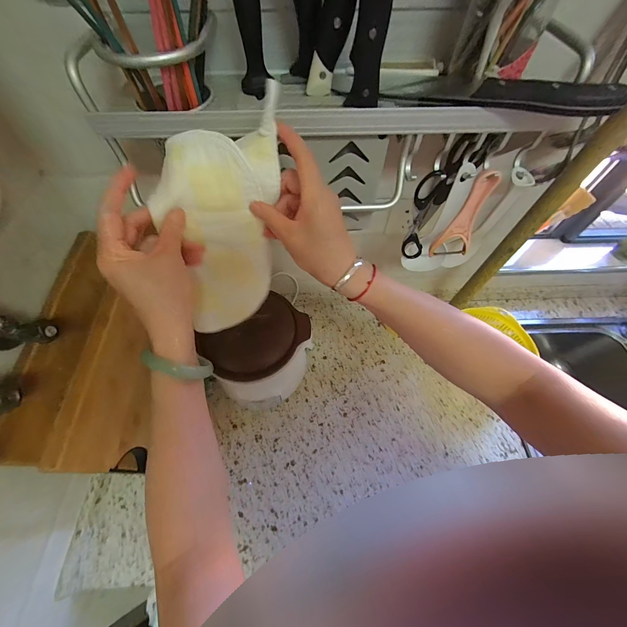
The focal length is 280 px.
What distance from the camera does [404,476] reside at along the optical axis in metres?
0.586

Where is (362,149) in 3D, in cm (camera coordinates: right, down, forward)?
(5.7, -19.2, 32.8)

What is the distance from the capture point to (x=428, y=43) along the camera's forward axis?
1.087ft

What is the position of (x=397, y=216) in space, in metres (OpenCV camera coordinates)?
(0.165, -0.190, 0.546)

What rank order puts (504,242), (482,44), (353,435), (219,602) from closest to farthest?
1. (219,602)
2. (482,44)
3. (504,242)
4. (353,435)

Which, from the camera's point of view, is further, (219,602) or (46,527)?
(46,527)

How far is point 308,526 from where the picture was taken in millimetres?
541

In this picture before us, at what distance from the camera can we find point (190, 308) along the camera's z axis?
0.264m

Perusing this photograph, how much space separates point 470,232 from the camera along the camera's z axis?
1.379 ft

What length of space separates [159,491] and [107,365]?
21.5 centimetres

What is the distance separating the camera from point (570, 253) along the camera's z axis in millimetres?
877

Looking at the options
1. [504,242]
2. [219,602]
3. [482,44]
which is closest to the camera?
[219,602]

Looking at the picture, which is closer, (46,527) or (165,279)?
(165,279)

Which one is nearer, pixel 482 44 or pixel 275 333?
pixel 482 44

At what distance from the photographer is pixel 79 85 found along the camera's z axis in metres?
0.265

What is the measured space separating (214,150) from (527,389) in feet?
1.206

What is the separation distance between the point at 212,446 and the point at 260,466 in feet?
1.155

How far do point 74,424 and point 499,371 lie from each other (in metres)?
0.472

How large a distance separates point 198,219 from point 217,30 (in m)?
0.231

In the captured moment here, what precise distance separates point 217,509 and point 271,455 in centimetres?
34.9

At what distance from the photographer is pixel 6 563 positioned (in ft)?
1.289

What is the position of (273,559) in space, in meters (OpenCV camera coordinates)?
(-0.073, 0.454, 0.514)

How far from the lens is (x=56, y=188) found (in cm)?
48.4
